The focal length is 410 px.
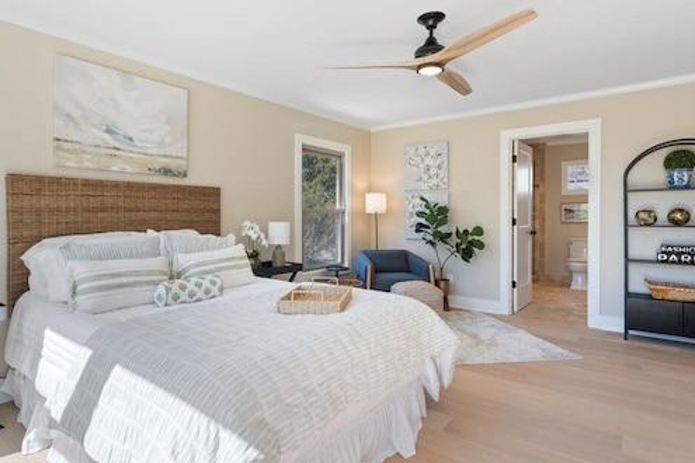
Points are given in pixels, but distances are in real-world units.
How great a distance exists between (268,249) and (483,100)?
2944 mm

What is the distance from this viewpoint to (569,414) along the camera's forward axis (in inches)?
106

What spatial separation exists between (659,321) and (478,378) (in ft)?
6.87

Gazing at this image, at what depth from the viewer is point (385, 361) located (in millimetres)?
2101

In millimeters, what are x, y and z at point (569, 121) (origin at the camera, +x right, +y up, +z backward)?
(2430, 1233, -4661)

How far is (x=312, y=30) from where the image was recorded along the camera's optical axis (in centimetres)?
275

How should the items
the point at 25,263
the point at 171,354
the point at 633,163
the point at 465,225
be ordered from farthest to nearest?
the point at 465,225
the point at 633,163
the point at 25,263
the point at 171,354

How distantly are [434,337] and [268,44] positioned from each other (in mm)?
2383

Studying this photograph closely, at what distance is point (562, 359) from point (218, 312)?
2.97 meters

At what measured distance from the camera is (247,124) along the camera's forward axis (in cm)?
408

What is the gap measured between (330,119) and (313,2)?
9.38 feet

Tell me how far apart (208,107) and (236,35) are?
1.03m

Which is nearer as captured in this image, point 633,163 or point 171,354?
point 171,354

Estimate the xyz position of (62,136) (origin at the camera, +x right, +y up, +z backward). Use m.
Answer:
(-2.02, 0.67, -2.69)

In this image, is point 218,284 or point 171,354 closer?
point 171,354

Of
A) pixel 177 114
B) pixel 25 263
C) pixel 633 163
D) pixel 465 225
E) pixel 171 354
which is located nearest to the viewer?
pixel 171 354

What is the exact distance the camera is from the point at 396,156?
230 inches

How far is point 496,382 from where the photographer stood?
10.4ft

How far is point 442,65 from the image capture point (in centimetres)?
268

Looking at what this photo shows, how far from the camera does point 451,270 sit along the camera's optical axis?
18.1 ft

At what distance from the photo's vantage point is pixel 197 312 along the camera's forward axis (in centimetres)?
215

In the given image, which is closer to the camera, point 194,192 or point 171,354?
point 171,354

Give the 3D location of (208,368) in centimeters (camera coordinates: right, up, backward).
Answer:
(-50, -48, -144)
